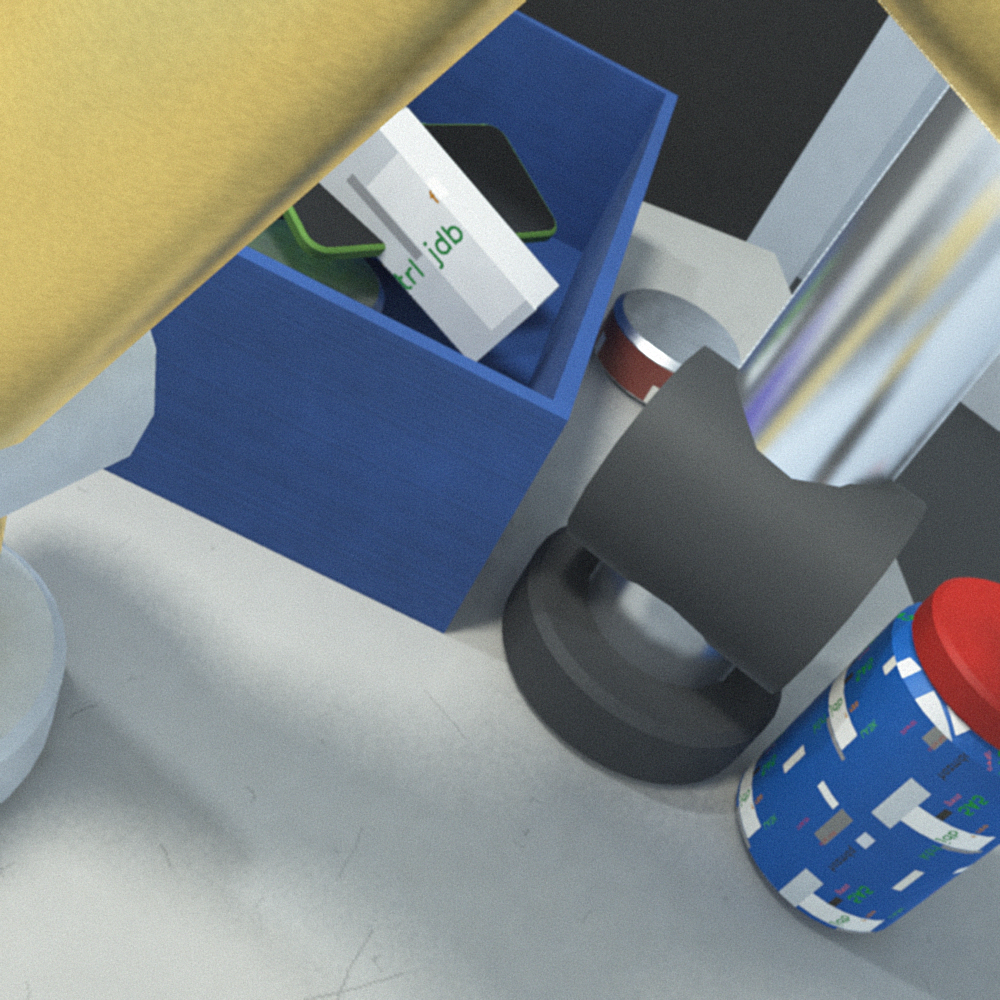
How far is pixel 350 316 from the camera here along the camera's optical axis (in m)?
0.376

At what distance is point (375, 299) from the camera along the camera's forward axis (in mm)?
538

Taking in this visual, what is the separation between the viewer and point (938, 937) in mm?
445

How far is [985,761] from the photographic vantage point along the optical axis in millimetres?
355

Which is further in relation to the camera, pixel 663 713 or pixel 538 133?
pixel 538 133

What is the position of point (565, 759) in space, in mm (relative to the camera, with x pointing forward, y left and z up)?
(433, -26, -101)

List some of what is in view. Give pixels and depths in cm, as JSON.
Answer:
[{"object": "can", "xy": [655, 340], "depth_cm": 62.9}]

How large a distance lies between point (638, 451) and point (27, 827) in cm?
22.9

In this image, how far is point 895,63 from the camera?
2.076 m

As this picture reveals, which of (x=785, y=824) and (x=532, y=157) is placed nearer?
(x=785, y=824)

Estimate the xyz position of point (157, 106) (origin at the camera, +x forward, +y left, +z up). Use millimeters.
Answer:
(145, 45, 51)

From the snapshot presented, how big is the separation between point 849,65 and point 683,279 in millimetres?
250

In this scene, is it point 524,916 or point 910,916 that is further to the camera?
point 910,916

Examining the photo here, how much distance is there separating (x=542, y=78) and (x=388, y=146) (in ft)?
0.752

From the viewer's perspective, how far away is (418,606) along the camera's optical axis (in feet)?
1.471

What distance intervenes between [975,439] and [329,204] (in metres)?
2.277

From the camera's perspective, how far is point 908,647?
0.378m

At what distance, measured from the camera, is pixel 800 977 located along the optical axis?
0.405m
